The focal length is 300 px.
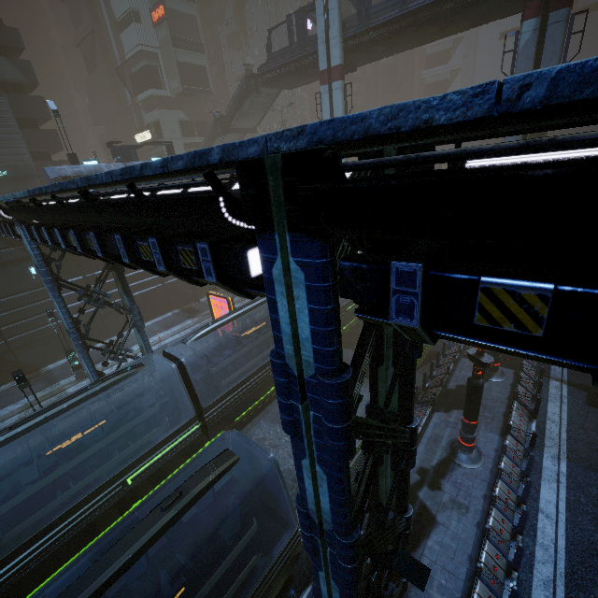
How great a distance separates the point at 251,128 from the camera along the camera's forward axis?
127ft

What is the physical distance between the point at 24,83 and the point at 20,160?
8575 millimetres

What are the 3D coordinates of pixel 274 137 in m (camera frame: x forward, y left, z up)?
(1.84, 0.15, 0.99)

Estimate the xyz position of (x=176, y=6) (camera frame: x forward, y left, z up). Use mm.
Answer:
(41656, 17118, 40810)

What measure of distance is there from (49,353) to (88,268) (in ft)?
23.8

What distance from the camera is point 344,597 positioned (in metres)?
5.39

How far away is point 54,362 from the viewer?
23.9 metres

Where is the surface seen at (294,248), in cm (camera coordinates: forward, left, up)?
(295, 4, 50)

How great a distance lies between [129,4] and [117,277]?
47.8 metres

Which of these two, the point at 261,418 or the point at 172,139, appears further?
the point at 172,139

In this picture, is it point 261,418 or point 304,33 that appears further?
point 304,33

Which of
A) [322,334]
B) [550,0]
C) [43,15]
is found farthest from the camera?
[43,15]

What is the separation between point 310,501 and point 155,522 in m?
4.19

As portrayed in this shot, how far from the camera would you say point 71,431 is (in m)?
16.0

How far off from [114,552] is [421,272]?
26.9 feet

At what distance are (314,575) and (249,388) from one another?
10739 millimetres

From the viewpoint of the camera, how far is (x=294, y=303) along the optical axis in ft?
10.6

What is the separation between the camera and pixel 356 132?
59.7 inches

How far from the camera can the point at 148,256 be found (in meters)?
5.23

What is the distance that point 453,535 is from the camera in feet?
33.2

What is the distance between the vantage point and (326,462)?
4066mm

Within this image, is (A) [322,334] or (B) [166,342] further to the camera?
(B) [166,342]

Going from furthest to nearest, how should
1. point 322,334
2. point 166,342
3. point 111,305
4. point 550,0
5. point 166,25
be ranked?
point 166,25 > point 166,342 > point 550,0 > point 111,305 > point 322,334
